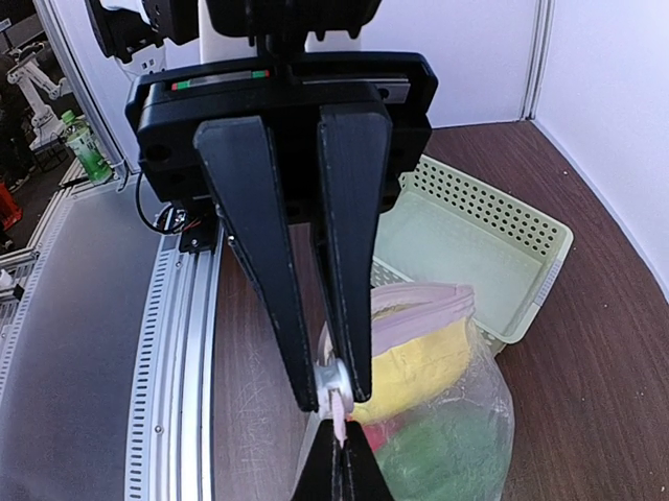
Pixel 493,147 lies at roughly 67.0 cm from the camera.
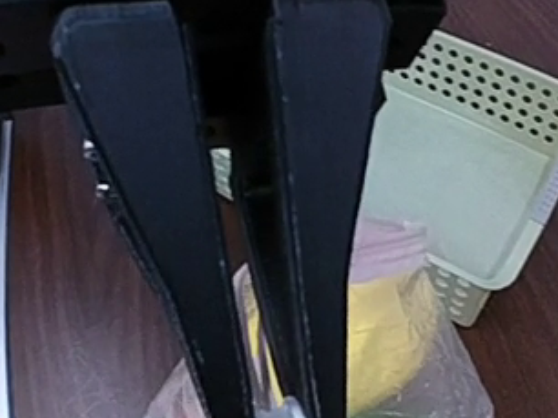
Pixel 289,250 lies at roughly 9.4 cm from the camera.
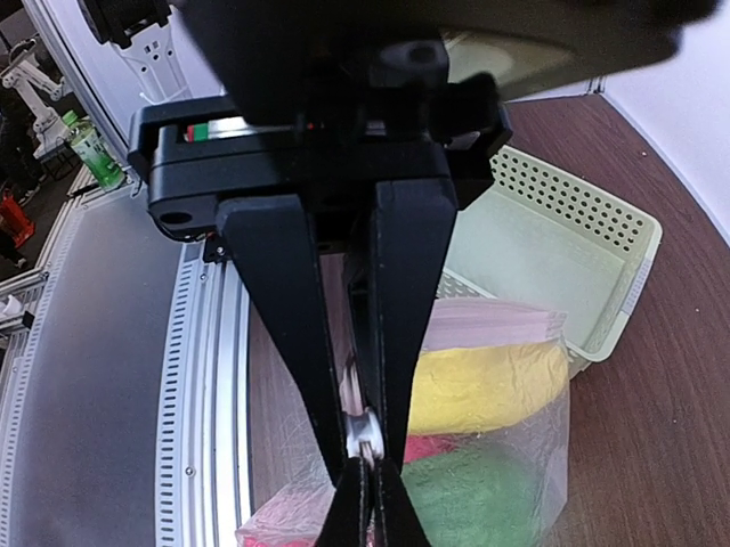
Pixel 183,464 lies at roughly 37.5 cm from the camera.
